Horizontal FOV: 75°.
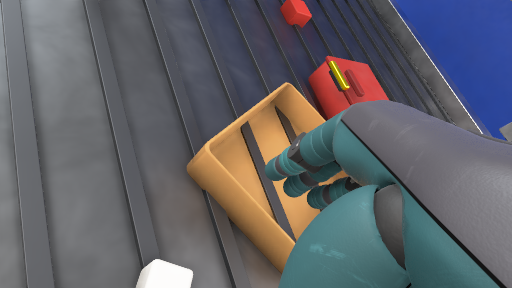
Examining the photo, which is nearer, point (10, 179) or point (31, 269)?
point (31, 269)

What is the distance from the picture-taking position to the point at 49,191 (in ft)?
0.898

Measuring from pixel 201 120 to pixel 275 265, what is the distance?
0.187 m

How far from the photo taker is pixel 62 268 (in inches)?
9.90

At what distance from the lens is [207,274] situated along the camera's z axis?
0.312 meters

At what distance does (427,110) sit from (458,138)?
0.883 m

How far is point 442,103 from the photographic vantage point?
0.931 metres

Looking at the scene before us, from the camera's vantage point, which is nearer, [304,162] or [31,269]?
[304,162]

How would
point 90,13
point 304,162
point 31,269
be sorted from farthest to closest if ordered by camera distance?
point 90,13, point 31,269, point 304,162

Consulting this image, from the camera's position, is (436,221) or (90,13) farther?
(90,13)

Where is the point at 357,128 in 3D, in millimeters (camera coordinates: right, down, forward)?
(33, -5, 110)

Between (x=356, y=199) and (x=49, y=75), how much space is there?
34.2 centimetres

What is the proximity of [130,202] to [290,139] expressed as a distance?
0.244m

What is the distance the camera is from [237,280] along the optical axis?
0.316 meters

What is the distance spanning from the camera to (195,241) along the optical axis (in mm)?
322

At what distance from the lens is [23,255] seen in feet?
0.788

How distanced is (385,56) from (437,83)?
191 mm

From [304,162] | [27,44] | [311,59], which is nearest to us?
[304,162]

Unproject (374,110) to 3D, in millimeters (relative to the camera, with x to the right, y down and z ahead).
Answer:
(39, -11, 110)

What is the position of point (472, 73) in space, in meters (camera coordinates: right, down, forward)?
(1.315, -0.428, 2.035)

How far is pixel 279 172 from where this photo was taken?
0.190 metres

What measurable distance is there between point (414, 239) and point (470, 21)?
8.086 ft

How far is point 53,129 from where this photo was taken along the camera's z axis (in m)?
0.302
